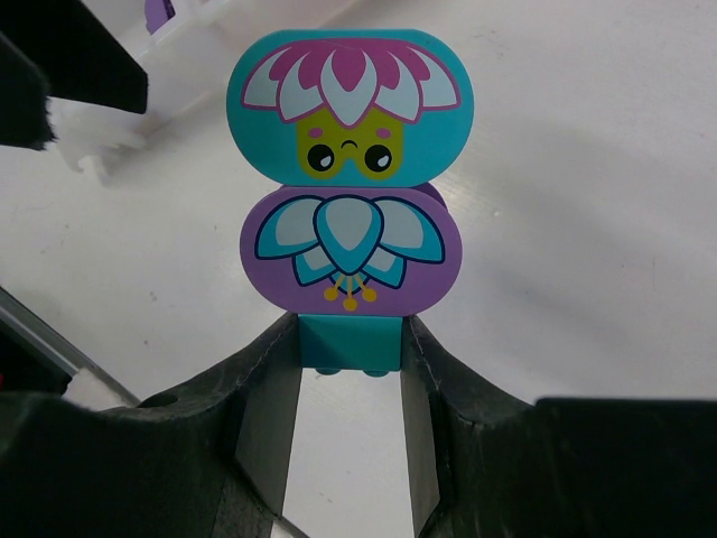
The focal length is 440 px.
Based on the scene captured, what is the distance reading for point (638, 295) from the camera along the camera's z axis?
27.8 centimetres

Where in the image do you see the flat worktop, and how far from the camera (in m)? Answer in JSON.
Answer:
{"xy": [583, 167], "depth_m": 0.290}

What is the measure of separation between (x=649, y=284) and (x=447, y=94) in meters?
0.24

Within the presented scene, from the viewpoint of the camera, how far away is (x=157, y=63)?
302mm

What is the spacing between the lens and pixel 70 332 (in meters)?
0.40

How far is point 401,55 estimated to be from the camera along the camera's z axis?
0.10 meters

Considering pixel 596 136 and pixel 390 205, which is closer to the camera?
pixel 390 205

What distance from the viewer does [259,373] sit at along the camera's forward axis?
0.09m

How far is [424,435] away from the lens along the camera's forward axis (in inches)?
3.11

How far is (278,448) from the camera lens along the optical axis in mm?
106

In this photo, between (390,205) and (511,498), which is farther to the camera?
(390,205)

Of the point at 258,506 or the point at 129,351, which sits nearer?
the point at 258,506

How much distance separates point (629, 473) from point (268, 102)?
0.350ft

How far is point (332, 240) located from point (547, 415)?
9.3 centimetres

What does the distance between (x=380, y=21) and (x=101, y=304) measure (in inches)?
13.24

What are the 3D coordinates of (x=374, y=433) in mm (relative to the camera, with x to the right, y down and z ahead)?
(5, 121, 319)

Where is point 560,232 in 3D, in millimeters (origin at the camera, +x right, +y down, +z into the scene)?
(129, -23, 292)

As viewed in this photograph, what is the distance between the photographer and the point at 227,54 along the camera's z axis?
1.075 ft
